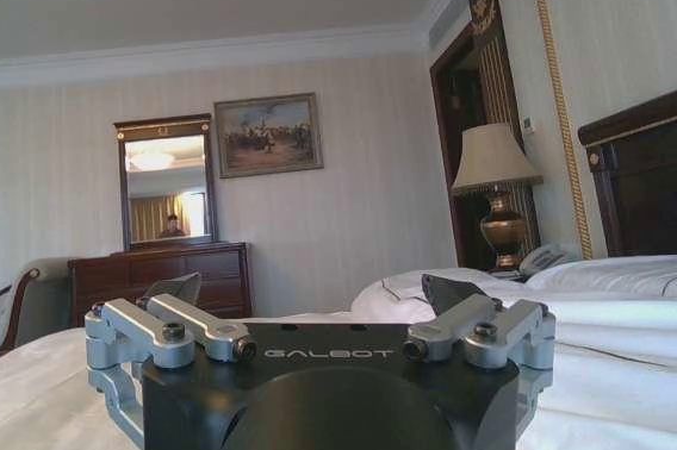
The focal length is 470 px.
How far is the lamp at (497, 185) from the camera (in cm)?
218.0
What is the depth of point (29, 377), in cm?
92.1
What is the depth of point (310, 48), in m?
3.545
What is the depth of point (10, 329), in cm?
257.1
